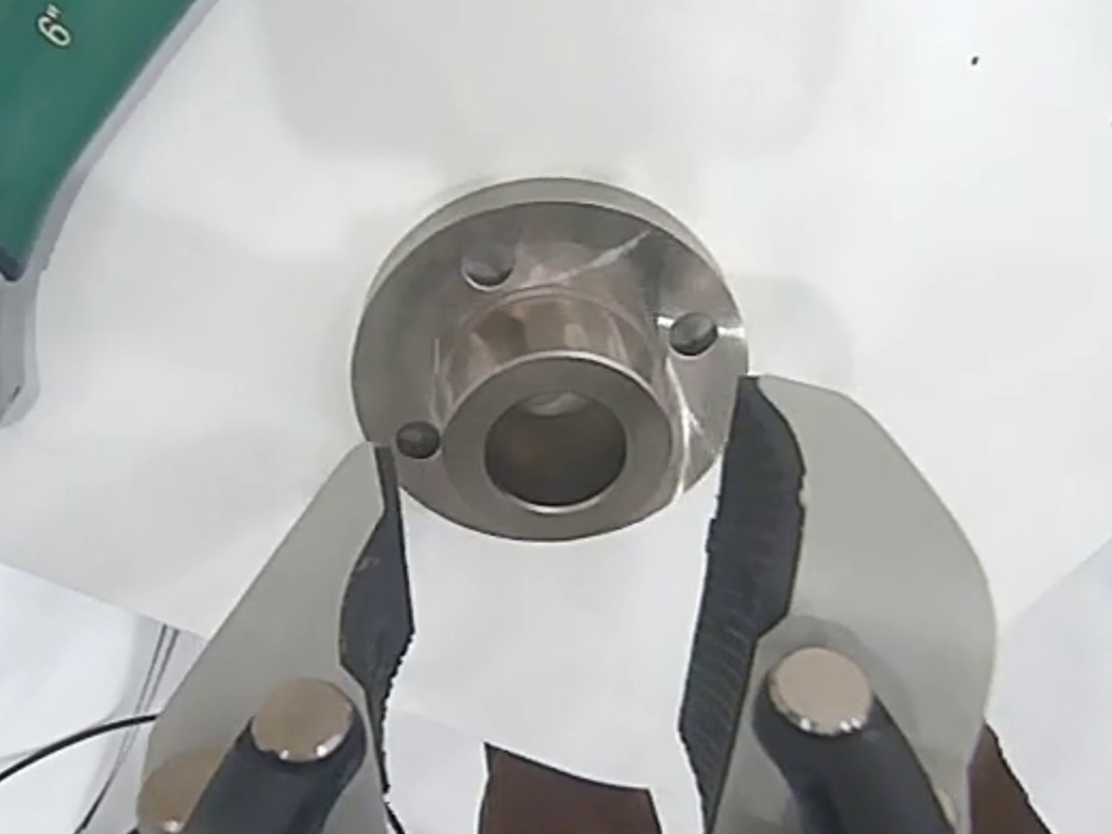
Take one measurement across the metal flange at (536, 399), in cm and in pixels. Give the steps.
Real size ≈ 4.7 cm
Opposite edges: (495, 537), (601, 184)
Apparent size = sqrt((601 - 495)^2 + (537 - 184)^2) = 369 px
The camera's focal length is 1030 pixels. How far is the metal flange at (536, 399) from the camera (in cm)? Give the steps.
Depth = focal length * real size / apparent size = 1030 * 4.7 / 369 = 13.1 cm
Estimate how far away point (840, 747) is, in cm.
8.2
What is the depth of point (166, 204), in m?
0.130
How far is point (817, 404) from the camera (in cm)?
11.5
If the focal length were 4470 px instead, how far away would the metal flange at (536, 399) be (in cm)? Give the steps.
Depth = focal length * real size / apparent size = 4470 * 4.7 / 369 = 56.9 cm
